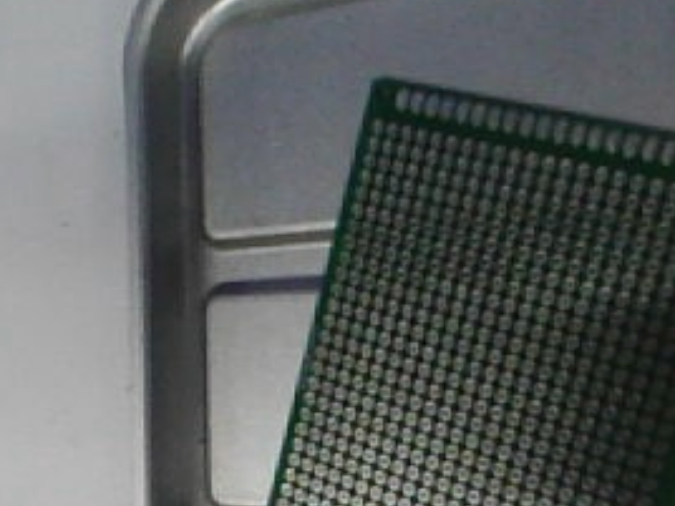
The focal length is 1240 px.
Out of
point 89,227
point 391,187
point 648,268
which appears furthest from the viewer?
point 89,227

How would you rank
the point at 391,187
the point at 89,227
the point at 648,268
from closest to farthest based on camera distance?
the point at 648,268 → the point at 391,187 → the point at 89,227

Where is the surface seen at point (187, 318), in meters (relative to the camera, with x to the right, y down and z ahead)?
(-0.025, 0.011, 0.207)

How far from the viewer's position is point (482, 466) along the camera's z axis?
0.584 feet

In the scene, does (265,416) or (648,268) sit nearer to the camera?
(648,268)

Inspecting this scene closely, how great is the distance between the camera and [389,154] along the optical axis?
0.190 m

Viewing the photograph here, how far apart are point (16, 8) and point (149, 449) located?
9.1 centimetres

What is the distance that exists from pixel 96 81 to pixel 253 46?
36 millimetres

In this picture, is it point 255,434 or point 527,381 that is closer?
point 527,381

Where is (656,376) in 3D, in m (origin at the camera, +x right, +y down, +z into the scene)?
(0.042, 0.016, 0.167)

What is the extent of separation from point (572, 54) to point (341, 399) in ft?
0.199

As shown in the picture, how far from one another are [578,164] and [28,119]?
10.9 centimetres

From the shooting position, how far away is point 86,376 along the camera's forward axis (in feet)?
0.727

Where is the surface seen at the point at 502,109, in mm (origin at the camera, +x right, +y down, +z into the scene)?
(23, -20, 181)

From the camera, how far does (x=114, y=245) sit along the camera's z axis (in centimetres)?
22.0

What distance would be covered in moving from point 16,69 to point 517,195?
0.106 metres

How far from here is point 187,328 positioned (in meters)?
0.206

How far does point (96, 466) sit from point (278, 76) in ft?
0.252

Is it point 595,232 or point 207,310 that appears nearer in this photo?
point 595,232

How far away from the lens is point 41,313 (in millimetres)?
228

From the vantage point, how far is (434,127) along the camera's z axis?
0.186 metres

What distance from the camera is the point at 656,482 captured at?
166 millimetres

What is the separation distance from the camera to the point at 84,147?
8.87 inches
